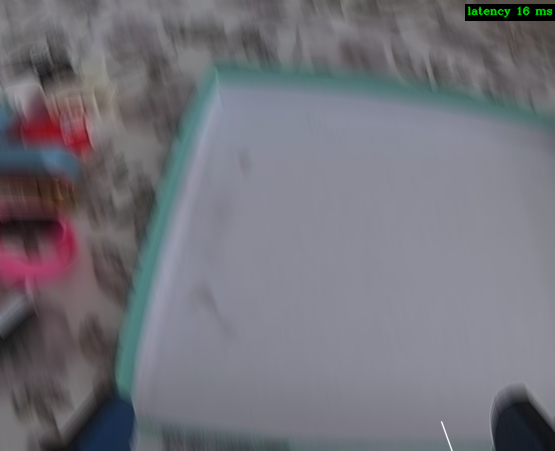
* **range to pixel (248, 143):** 11 inches
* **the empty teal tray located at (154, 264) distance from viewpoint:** 8 inches
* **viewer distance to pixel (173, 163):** 9 inches
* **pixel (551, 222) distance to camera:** 10 inches
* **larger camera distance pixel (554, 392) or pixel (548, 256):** pixel (548, 256)
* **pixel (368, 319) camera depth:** 8 inches
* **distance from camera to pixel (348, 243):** 9 inches
